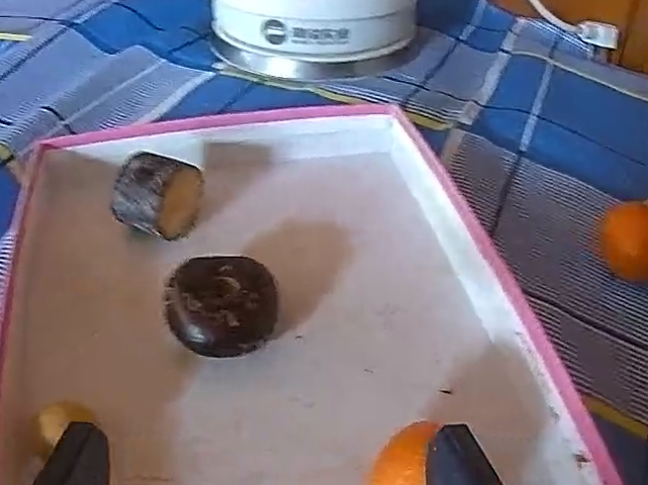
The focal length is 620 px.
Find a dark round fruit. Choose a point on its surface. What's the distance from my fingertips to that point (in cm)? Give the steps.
Where the fingertips would meet: at (265, 431), depth ≈ 13.1 cm
Dark round fruit: at (221, 305), depth ≈ 22.0 cm
Forward = object depth - fingertip depth = 22.0 - 13.1 = 8.9 cm
Right of the fingertips ≈ -1.5 cm
Down from the fingertips ≈ -2.2 cm
Distance = √(forward² + right² + down²) = √(8.9² + (-1.5)² + (-2.2)²) = 9.3 cm
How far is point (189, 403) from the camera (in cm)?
21.8
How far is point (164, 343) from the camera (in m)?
0.237
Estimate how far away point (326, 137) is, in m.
0.317
